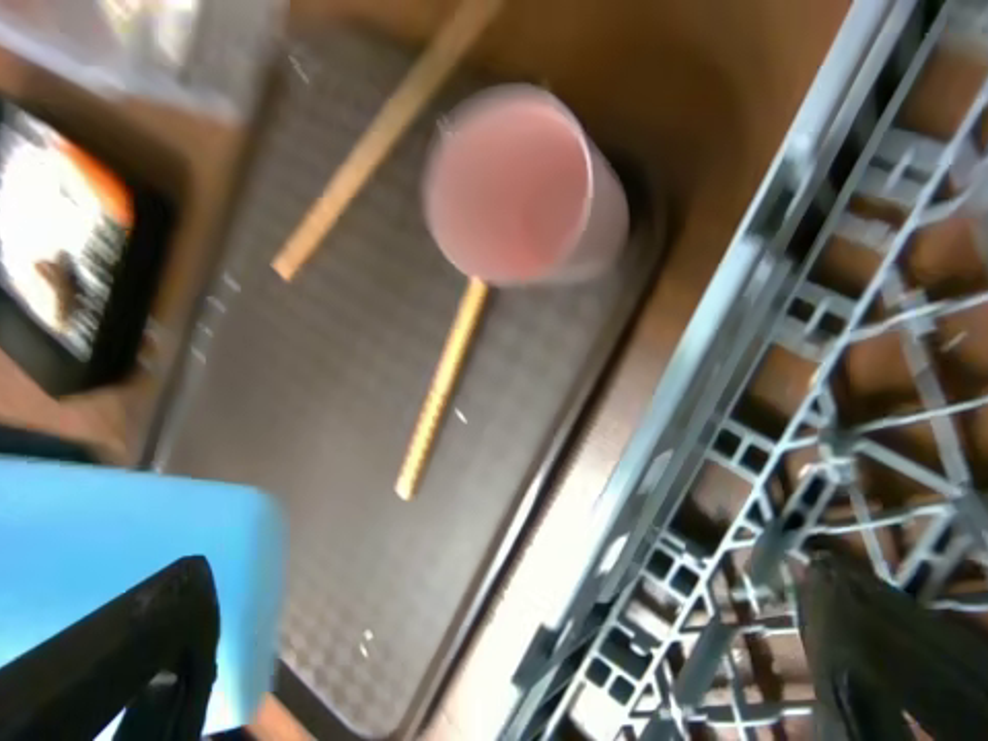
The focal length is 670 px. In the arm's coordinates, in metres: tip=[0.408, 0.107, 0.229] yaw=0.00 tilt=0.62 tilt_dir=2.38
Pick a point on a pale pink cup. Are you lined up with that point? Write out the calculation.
Pale pink cup: at (527, 219)
Spot straight below the gripper: (748, 441)
Error right in the image ~ -0.100 m
Error up in the image ~ 0.103 m
Image right, in the arm's axes = (cos(yaw), sin(yaw)) = (cos(0.00), sin(0.00)) = (1.000, 0.000)
Image up, in the arm's axes = (-sin(yaw), cos(yaw)) = (0.000, 1.000)
Move = error right * image right + error up * image up = -0.100 * (1.000, 0.000) + 0.103 * (0.000, 1.000) = (-0.100, 0.103) m
New position = tip + move = (0.408, 0.107) + (-0.100, 0.103) = (0.308, 0.210) m
Length of the move = sqrt((-0.100)**2 + 0.103**2) = 0.144 m
Lined up (within 0.02 m)? 0.144 >= 0.02, so no
